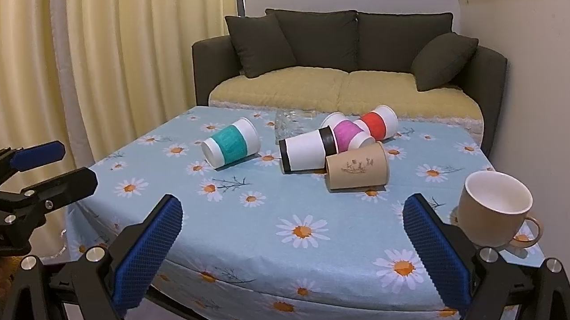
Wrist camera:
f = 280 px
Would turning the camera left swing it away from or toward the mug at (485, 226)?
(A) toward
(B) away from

B

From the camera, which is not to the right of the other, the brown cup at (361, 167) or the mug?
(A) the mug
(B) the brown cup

B

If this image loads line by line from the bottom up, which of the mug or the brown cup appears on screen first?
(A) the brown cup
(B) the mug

B

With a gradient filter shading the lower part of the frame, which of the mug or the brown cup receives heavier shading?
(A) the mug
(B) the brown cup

A

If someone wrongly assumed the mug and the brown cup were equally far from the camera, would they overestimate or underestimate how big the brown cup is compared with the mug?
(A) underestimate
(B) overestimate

A

